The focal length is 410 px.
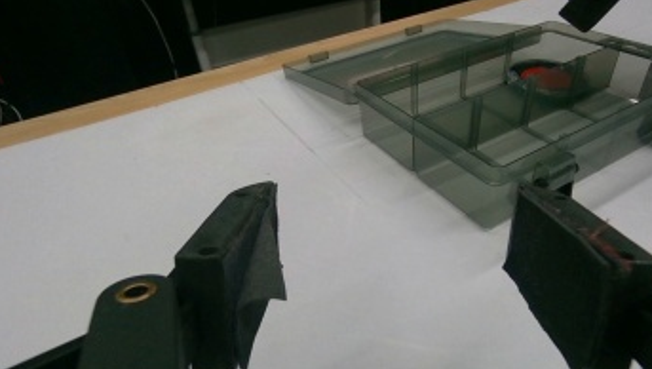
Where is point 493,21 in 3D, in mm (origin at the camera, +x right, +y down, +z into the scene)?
(196, -190, 473)

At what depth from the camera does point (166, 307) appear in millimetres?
64

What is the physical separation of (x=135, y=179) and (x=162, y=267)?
0.310 ft

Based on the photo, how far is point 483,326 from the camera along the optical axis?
169mm

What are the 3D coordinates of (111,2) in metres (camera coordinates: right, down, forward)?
(-0.719, -0.610, 1.448)

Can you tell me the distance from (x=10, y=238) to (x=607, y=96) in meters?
0.420

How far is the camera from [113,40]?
1468 mm

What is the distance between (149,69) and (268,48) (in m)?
0.455

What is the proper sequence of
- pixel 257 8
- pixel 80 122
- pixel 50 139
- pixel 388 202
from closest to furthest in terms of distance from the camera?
pixel 388 202 < pixel 50 139 < pixel 80 122 < pixel 257 8

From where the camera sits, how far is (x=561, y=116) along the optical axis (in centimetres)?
29.2

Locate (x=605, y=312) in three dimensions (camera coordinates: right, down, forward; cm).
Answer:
(4.7, 2.2, 6.6)

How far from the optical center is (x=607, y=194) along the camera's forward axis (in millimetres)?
224

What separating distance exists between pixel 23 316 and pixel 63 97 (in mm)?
1623

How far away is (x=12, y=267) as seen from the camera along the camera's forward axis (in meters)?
0.231

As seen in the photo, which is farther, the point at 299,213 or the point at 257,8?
the point at 257,8

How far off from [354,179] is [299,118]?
9.6 centimetres

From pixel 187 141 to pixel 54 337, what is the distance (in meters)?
0.168

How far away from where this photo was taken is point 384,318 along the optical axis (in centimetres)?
17.8

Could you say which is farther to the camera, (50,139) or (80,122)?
(80,122)

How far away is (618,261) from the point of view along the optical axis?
0.065 meters

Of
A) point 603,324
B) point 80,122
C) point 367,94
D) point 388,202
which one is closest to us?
point 603,324

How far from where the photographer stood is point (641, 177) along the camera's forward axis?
232mm
